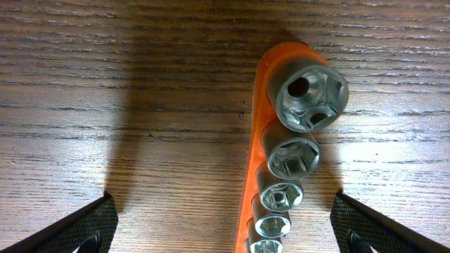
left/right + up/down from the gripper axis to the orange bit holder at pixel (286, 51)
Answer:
16 millimetres right, 64 millimetres up
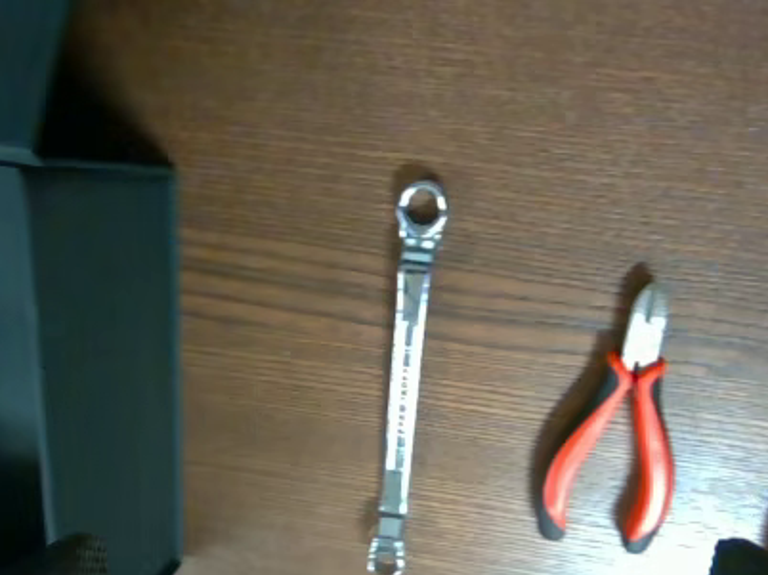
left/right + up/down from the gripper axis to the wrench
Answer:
4 millimetres right, 11 millimetres up
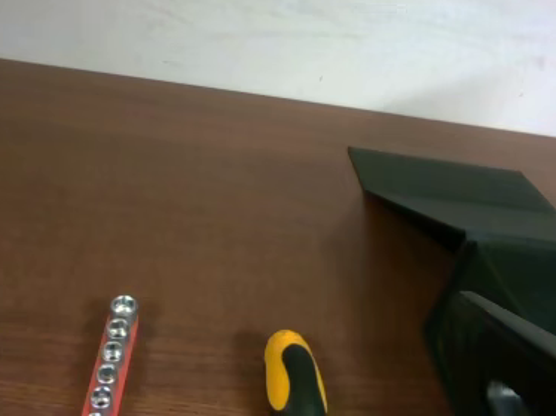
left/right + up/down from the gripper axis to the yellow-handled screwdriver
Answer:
39 millimetres right, 139 millimetres down
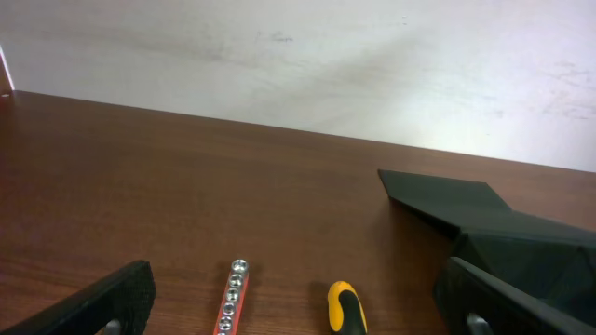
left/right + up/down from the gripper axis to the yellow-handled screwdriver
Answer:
39 millimetres right, 139 millimetres down
